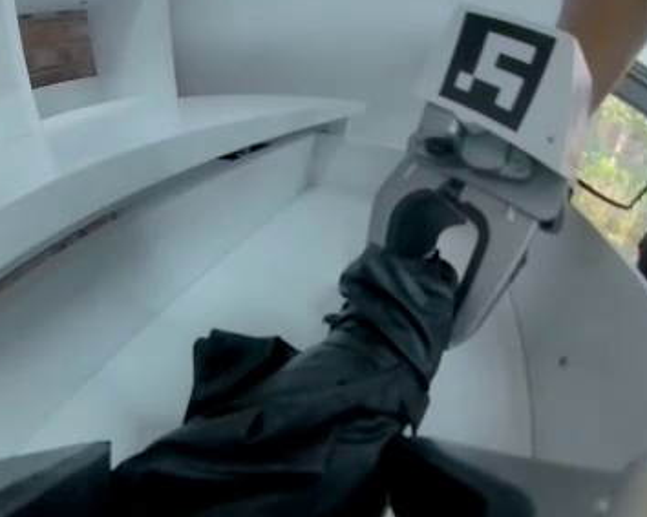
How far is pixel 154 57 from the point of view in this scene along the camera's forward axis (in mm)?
425

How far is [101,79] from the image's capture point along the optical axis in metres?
0.46

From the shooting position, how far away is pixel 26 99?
0.21 m

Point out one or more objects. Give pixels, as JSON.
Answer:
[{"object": "loose canopy fabric", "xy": [262, 501]}]

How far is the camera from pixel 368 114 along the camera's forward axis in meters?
0.73

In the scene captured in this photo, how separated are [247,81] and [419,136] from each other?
0.77 m

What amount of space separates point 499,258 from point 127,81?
69.7 cm

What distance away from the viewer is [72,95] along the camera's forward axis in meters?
0.40

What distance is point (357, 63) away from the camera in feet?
2.16

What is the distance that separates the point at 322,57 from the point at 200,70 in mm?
380

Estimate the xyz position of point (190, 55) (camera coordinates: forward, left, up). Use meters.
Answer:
(0.718, 0.361, 0.651)

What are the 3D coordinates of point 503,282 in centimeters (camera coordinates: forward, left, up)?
(14.9, -10.0, -1.0)

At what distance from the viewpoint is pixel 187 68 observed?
0.74m

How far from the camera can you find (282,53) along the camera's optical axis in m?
0.68
